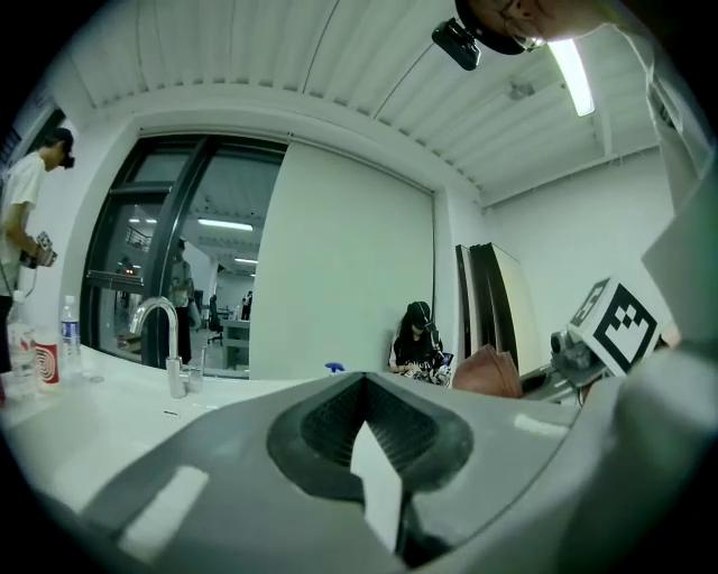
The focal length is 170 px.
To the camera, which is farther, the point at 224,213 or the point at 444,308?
the point at 224,213

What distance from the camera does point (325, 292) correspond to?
123.5 centimetres

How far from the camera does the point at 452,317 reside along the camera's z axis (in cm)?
152.5

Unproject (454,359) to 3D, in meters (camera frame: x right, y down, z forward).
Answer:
(0.925, 0.706, 1.458)

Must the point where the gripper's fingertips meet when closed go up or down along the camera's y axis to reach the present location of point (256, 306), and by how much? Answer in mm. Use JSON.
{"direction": "down", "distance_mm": 73}

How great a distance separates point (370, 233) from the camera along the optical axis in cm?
144.5

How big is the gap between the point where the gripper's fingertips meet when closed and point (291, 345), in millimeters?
1147

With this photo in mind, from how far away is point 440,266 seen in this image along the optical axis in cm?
173.0

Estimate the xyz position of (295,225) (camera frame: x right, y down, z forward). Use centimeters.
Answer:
(-47.9, -45.7, 116.3)

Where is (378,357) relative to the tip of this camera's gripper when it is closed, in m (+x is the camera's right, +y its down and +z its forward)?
(0.149, 0.551, 1.284)

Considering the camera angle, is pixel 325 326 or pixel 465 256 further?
pixel 465 256

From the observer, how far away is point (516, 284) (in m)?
1.39

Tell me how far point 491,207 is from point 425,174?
52.75 inches

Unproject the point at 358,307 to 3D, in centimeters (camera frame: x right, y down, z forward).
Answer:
(-1.6, 16.3, 134.5)

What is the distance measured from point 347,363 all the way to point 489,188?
9.655 feet

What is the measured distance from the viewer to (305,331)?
1.14 meters

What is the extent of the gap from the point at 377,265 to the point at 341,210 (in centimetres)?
56.0

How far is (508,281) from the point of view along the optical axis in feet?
4.26

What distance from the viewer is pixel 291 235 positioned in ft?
3.75

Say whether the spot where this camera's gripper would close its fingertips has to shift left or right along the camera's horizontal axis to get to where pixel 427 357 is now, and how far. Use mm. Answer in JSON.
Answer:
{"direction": "right", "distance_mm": 516}

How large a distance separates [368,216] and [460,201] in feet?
4.40

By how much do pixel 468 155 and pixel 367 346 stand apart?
2397 millimetres

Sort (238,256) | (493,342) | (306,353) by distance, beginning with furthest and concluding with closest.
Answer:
1. (238,256)
2. (493,342)
3. (306,353)

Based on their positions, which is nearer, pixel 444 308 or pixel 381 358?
pixel 381 358

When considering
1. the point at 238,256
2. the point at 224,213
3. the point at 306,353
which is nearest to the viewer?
the point at 306,353

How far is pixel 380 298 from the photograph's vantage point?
1.44 metres

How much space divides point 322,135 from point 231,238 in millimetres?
4429
